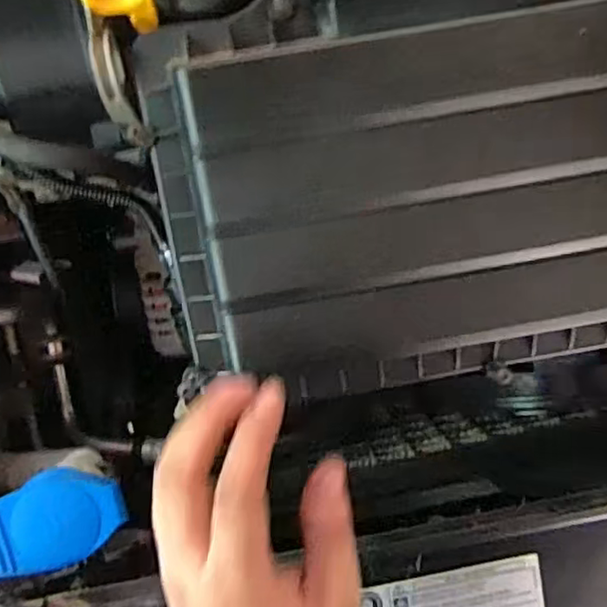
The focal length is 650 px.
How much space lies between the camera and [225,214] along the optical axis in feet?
1.125

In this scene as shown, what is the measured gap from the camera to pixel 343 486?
0.292 m

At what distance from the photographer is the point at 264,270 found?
1.173ft

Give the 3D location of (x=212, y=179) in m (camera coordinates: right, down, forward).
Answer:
(-0.047, -0.065, 0.337)

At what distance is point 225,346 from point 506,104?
0.205 m

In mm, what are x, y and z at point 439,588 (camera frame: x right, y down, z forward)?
(91, 188, 438)

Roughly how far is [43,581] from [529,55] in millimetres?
466

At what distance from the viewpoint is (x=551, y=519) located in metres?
0.426

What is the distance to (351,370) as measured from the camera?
1.246ft

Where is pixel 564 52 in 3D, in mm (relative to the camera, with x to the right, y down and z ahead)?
(134, -129, 324)

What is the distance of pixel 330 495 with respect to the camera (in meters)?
0.287

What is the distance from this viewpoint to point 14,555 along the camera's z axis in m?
0.437

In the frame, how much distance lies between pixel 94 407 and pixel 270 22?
454 millimetres

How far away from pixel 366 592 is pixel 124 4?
0.386 meters

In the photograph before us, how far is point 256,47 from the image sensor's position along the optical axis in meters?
0.332

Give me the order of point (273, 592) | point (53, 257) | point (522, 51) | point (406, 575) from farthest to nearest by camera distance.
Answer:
point (53, 257) > point (406, 575) > point (522, 51) > point (273, 592)

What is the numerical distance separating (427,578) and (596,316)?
0.205m

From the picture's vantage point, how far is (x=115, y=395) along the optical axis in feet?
2.163

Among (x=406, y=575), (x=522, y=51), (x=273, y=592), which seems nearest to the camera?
(x=273, y=592)

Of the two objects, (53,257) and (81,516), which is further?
(53,257)

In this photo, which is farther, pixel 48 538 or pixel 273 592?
pixel 48 538

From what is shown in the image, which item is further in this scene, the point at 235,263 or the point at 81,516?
the point at 81,516

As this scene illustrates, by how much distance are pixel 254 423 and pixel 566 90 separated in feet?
0.774
